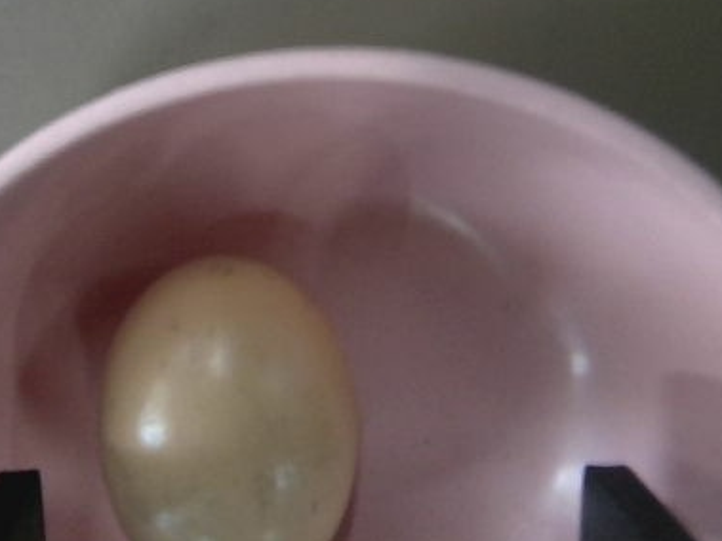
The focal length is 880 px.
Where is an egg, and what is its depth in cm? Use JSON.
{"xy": [229, 416], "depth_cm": 13.7}
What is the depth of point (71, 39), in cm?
15.7
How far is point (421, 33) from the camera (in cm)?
15.2
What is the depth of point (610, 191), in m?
0.112
